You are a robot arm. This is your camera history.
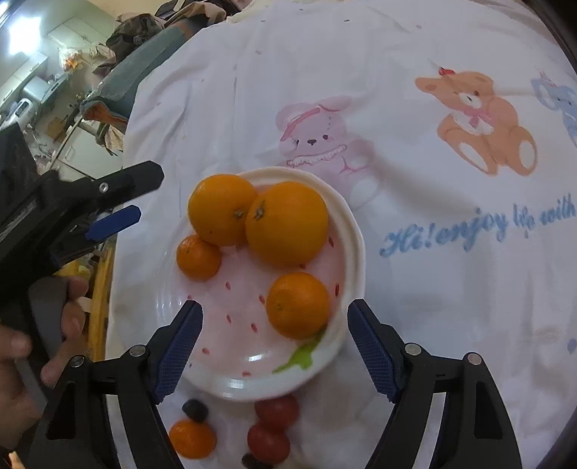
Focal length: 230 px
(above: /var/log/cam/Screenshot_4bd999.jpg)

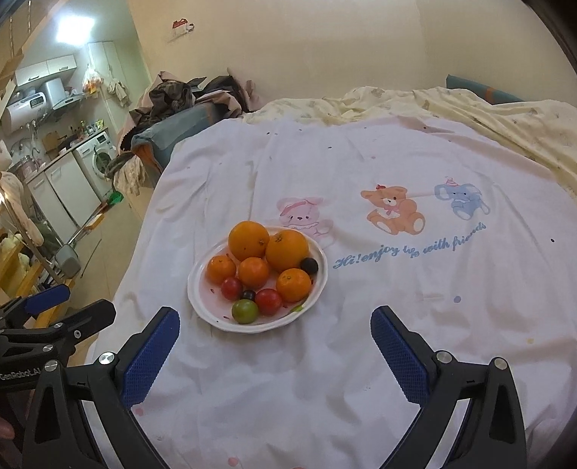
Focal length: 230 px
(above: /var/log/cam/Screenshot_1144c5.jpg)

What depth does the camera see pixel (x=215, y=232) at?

Pixel (x=215, y=232) sits about 410 mm away.

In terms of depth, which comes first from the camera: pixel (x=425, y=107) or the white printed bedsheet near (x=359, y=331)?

Going with the white printed bedsheet near (x=359, y=331).

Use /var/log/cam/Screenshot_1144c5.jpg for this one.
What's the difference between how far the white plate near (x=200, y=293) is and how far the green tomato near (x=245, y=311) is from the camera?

The white plate near (x=200, y=293) is farther by 40 mm.

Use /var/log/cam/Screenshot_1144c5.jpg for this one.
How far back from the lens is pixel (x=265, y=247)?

341 mm from the camera.

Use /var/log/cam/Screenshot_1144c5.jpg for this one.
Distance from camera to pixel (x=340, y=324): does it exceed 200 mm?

Yes

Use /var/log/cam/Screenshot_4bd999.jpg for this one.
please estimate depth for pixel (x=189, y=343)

Looks like 92 mm.

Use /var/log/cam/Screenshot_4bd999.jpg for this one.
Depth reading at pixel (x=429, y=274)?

Maybe 127 mm.

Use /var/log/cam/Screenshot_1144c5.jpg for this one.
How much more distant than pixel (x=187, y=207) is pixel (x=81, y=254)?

That's about 956 mm.

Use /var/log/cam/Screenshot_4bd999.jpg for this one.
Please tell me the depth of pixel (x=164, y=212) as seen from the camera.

Around 266 mm.

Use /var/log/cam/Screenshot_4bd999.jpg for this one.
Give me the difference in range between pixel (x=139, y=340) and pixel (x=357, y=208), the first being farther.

Something like 33 mm.

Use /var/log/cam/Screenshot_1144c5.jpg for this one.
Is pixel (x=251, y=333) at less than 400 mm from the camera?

Yes

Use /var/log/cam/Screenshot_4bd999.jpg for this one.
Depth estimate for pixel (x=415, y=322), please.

I'd say 122 mm.

